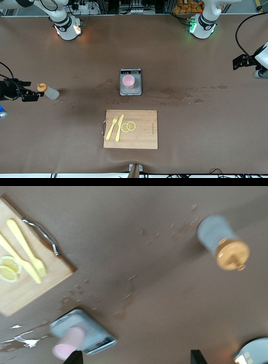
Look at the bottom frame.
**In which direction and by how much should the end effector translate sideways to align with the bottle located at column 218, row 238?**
right by 14.5 centimeters

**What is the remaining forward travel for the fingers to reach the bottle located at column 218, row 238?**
19.9 centimeters

